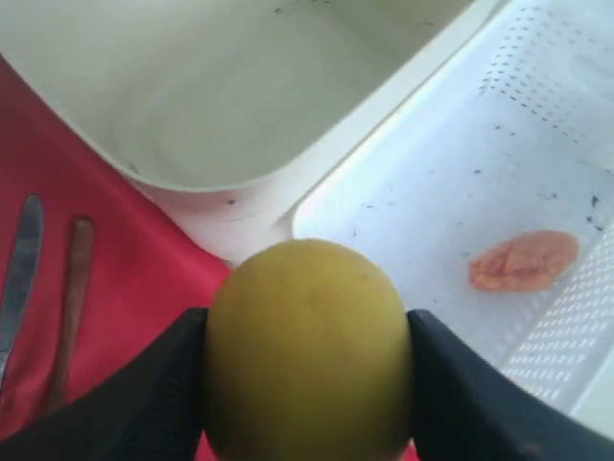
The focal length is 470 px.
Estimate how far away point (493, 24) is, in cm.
26.6
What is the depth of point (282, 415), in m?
0.091
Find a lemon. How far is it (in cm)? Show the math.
Pixel: (308, 345)
Edges: (205, 350), (411, 350)
Size in pixels = 411 - 205 = 206 px
True size ~ 4.4 cm
Depth = focal length * true size / size in pixels = 470 * 4.4 / 206 = 10.0 cm
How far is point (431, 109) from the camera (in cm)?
28.3
